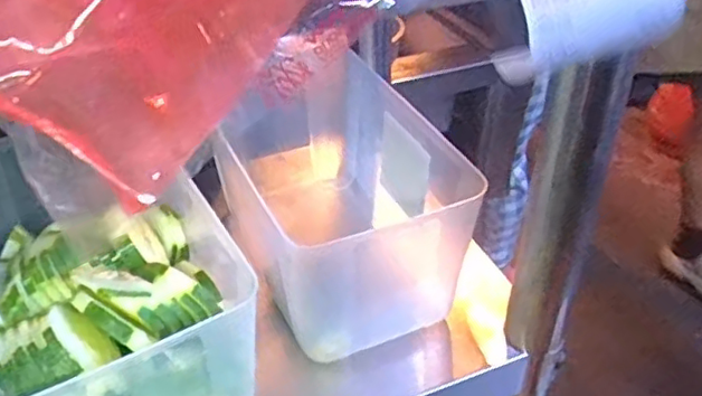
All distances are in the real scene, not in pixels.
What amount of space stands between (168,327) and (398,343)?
0.515ft

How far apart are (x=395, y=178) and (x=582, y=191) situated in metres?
0.169

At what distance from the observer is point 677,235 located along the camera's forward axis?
2201mm

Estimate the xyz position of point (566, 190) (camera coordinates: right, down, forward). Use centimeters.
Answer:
(11.5, -0.4, 36.2)

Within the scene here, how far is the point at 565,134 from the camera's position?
0.344m

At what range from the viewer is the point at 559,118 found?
34.0 cm

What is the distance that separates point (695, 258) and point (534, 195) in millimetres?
2110

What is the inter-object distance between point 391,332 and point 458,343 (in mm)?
46

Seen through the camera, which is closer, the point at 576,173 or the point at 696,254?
the point at 576,173

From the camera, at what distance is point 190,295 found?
13.69 inches

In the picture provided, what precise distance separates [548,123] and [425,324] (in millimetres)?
160

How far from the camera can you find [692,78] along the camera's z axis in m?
1.866

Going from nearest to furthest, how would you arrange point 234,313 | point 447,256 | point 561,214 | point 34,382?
point 34,382
point 234,313
point 561,214
point 447,256

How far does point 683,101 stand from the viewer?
2436 mm

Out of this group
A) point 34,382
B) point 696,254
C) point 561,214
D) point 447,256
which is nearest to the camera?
point 34,382

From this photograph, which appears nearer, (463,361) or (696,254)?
(463,361)

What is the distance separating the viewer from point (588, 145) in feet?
1.120

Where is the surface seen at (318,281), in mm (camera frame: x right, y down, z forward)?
(-19, 47, 385)

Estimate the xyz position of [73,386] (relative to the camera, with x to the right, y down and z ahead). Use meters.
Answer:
(-0.123, 0.083, 0.301)

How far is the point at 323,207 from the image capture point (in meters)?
0.562

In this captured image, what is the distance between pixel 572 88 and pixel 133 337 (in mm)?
240

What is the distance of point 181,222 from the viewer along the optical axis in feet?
1.400

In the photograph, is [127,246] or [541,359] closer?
[127,246]
